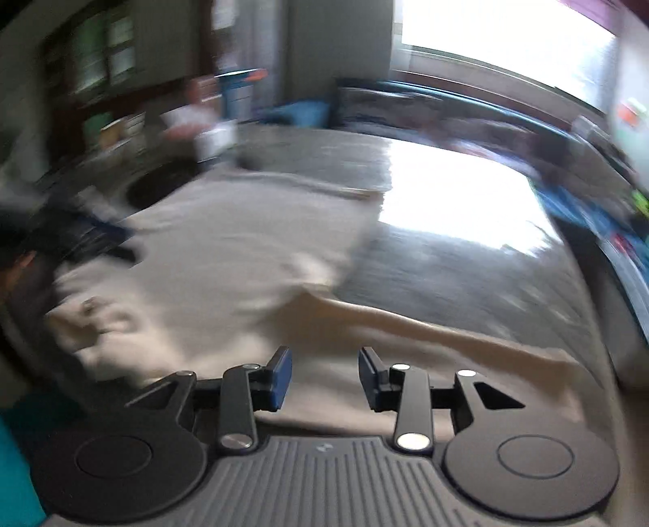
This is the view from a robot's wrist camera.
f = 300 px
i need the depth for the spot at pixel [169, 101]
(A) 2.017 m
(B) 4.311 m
A
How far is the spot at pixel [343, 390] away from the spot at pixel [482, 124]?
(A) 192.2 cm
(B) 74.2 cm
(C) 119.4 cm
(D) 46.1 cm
A
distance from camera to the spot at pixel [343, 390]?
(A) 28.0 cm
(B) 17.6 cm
B
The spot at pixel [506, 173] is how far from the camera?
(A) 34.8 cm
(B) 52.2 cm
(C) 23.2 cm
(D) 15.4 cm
B
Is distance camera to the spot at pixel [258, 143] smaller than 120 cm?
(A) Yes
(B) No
A
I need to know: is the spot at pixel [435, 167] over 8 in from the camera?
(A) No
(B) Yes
B
